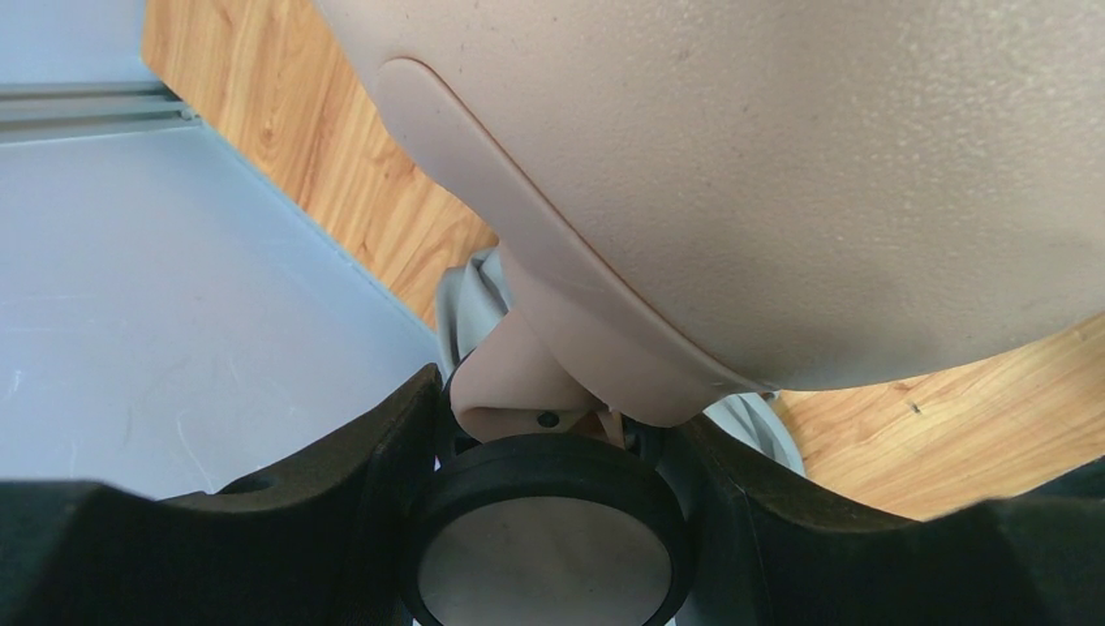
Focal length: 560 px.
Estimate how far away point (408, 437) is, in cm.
10.7
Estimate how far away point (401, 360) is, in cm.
49.3
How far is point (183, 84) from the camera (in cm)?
48.0
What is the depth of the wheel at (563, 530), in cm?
10.0
